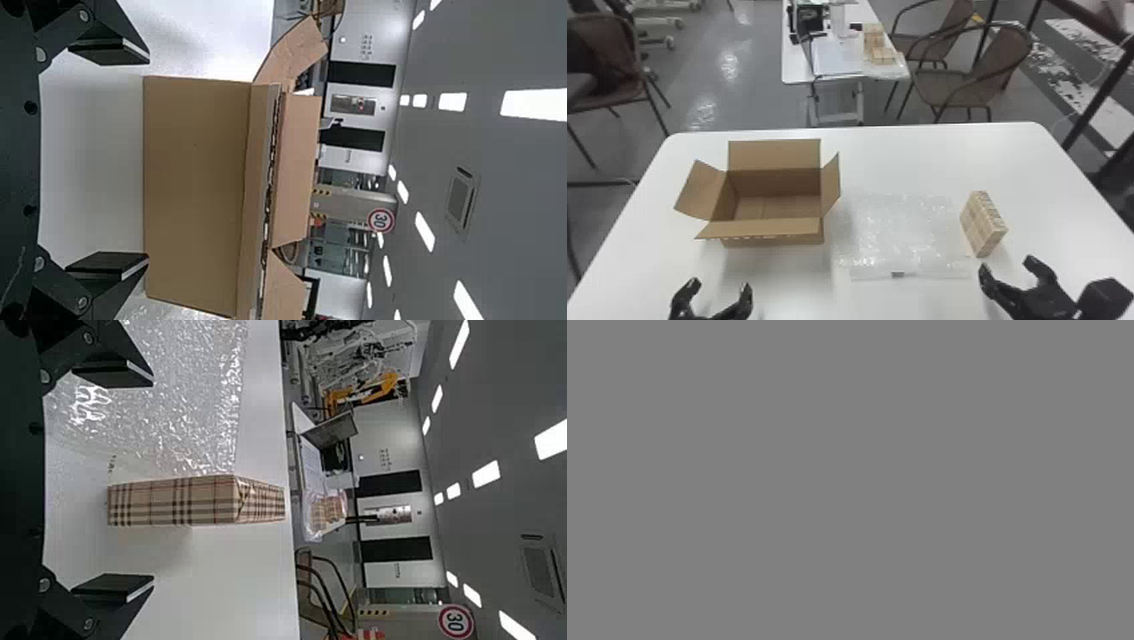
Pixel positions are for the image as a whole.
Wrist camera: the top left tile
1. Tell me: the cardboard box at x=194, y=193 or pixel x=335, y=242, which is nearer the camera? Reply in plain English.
Comparing the cardboard box at x=194, y=193 and pixel x=335, y=242, the smaller distance from the camera belongs to the cardboard box at x=194, y=193.
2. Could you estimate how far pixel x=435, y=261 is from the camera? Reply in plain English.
Pixel x=435, y=261 has a depth from the camera of 4.50 m.
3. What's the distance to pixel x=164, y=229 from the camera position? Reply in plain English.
The estimated depth of pixel x=164, y=229 from the camera is 0.29 m.
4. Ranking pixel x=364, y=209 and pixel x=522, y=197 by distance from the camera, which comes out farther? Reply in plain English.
As for pixel x=364, y=209 and pixel x=522, y=197, the farther away is pixel x=364, y=209.
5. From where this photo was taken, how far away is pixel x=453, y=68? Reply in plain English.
The range from the camera to pixel x=453, y=68 is 4.85 m.
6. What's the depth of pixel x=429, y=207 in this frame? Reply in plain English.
Relative to the camera, pixel x=429, y=207 sits at a depth of 5.05 m.
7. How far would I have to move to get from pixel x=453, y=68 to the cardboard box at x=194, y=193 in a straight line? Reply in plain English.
The vector from pixel x=453, y=68 to the cardboard box at x=194, y=193 has a length of 5.65 m.
